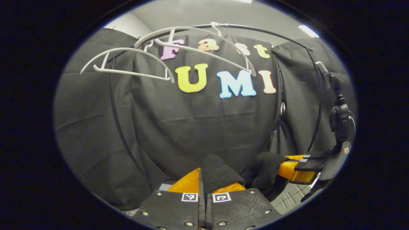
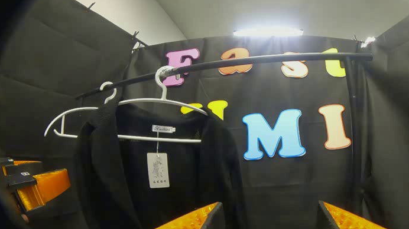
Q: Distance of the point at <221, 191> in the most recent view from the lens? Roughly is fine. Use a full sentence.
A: From the look of it, the point at <221, 191> in the most recent view is 392 millimeters from the camera.
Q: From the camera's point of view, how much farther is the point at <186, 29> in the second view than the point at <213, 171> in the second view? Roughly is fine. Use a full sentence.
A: How much farther the point at <186, 29> in the second view is than the point at <213, 171> in the second view from the camera: 2606 millimeters.
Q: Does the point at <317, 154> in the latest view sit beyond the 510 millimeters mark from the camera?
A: Yes
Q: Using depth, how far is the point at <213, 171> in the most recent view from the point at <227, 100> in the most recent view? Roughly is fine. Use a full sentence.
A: Going straight from the point at <213, 171> in the most recent view to the point at <227, 100> in the most recent view covers 799 millimeters.
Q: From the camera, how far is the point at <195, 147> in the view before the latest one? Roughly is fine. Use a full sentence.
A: The distance from the camera to the point at <195, 147> in the view before the latest one is 911 millimeters.
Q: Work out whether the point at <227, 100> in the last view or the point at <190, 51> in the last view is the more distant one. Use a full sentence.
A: For the point at <227, 100> in the last view versus the point at <190, 51> in the last view, the deeper object is the point at <190, 51> in the last view.
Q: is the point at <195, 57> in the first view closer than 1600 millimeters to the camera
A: Yes
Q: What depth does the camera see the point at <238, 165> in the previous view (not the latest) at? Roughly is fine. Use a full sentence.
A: From the lens, the point at <238, 165> in the previous view (not the latest) is about 856 millimeters away.
